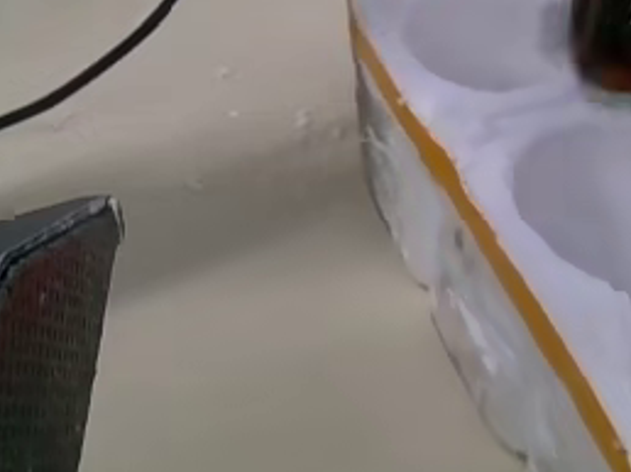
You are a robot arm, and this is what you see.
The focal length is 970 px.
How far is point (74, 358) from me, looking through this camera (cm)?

8.8 cm.

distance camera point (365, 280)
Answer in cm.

40.9 cm.

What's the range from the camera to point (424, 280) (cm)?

38.6 cm.

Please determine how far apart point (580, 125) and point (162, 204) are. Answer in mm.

188 mm.

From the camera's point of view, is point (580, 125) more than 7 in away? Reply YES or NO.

YES.

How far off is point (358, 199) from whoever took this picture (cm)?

43.8 cm.

